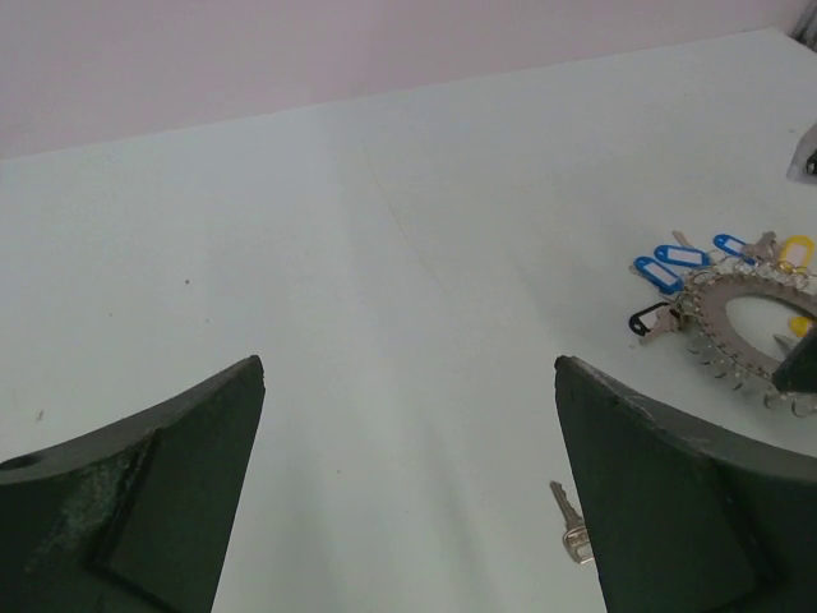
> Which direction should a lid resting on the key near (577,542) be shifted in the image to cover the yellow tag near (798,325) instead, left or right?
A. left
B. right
B. right
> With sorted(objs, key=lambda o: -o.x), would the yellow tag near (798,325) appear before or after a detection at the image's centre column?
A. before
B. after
A. before
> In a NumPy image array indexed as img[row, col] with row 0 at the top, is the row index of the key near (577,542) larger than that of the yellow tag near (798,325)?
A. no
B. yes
B. yes
